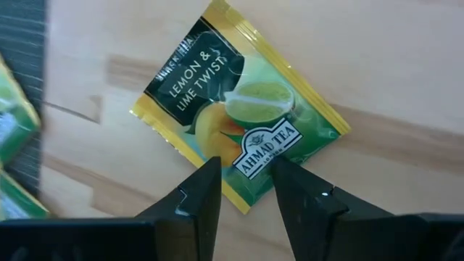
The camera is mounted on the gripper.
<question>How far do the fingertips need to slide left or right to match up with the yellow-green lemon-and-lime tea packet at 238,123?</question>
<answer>Left: 0.7cm</answer>
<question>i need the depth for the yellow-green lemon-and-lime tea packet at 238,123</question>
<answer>10.4cm</answer>
